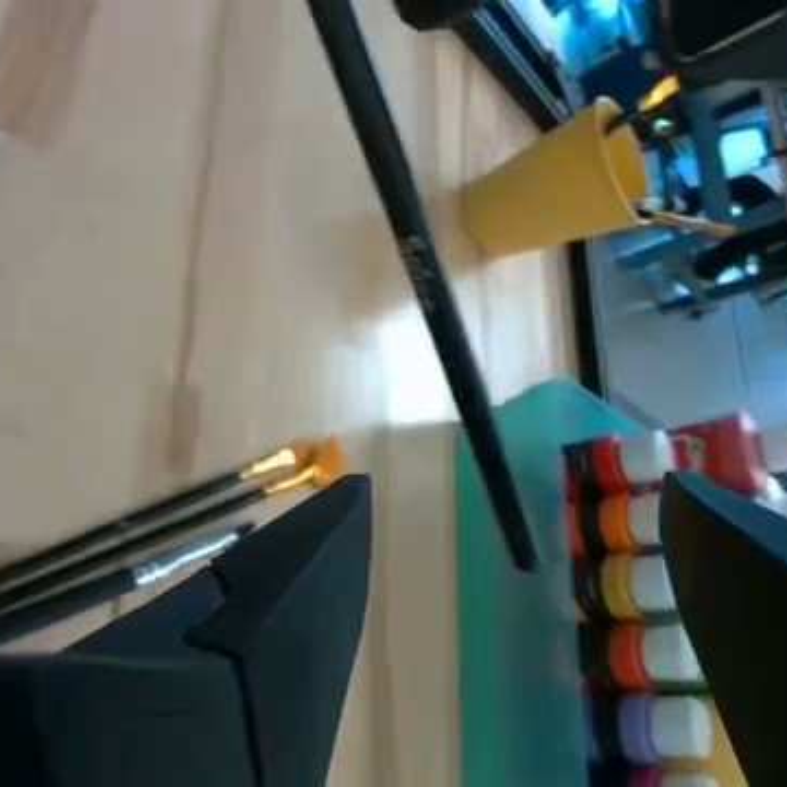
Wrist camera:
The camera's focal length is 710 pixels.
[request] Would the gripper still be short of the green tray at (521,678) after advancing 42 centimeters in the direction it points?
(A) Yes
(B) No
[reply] B
